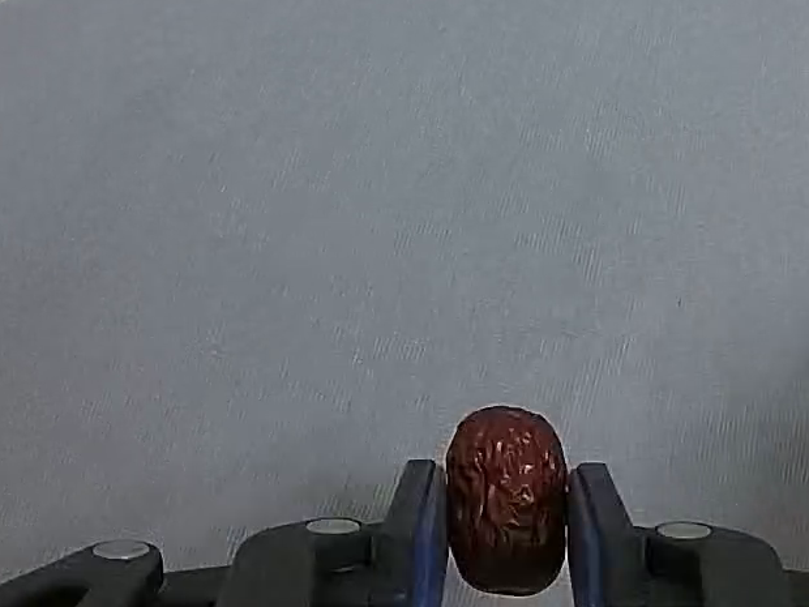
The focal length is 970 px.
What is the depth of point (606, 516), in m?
0.119
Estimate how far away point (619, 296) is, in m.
0.248
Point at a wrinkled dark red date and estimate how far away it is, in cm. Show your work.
Location: (508, 475)
Edges: (506, 407), (506, 593)
Apparent size = 593 − 407 = 186 px
True size ≈ 2.8 cm
Depth = focal length × true size ÷ apparent size = 970 × 2.8 ÷ 186 = 14.6 cm
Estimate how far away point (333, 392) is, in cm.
22.8
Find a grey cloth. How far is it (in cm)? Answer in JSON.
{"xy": [659, 116], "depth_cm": 28.2}
